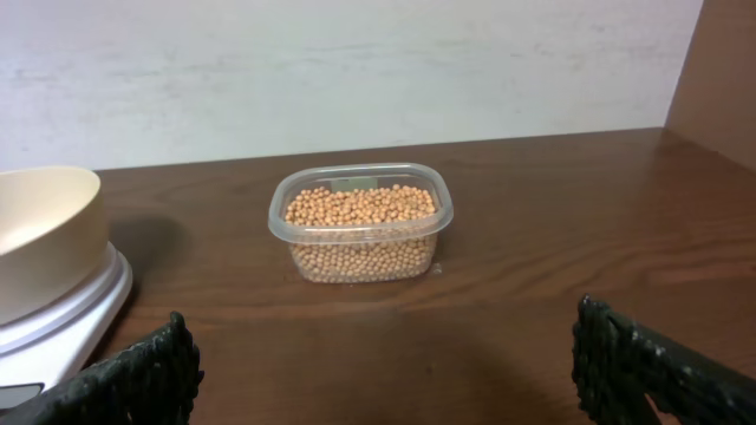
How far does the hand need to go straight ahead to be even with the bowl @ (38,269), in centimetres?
14.8
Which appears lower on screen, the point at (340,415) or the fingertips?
the point at (340,415)
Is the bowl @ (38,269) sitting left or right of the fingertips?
left
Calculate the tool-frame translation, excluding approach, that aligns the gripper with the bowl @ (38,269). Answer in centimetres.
left by 23.3 and down by 7.5
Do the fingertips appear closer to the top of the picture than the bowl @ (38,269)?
no
